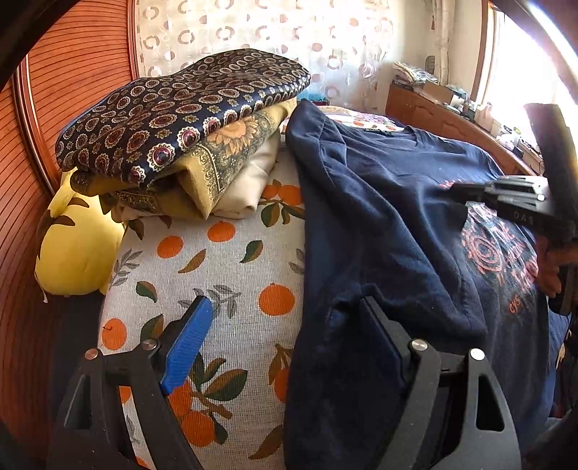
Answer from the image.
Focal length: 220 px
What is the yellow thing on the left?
A plush toy or cushion
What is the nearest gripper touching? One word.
Fabric
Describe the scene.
A bed or similar surface covered with a fruit-print sheet has dark blue clothing spread over it and a stack of folded patterned fabrics beside it. Black gripper fingers with blue pads reach in from the bottom, and another black gripper is at the right near a person's hand. A patterned curtain and a cluttered wooden ledge are in the background.
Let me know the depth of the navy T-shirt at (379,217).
14.2cm
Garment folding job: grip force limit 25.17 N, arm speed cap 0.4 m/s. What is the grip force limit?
The grip force limit is 25.17 N.
